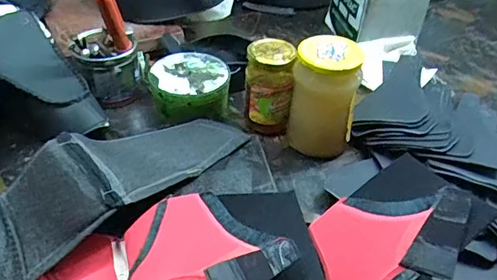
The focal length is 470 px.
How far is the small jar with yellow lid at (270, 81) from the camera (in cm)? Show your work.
Edges: (273, 38), (265, 134)
True size: about 12.0 cm
Size in pixels = sqrt((273 - 265)^2 + (134 - 38)^2) = 96 px
Distance = focal length * true size / size in pixels = 470 * 12.0 / 96 = 58.8 cm
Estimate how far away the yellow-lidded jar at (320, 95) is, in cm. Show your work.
Edges: (334, 35), (310, 156)
True size: about 14.6 cm
Size in pixels = sqrt((334 - 310)^2 + (156 - 35)^2) = 123 px
Distance = focal length * true size / size in pixels = 470 * 14.6 / 123 = 55.8 cm
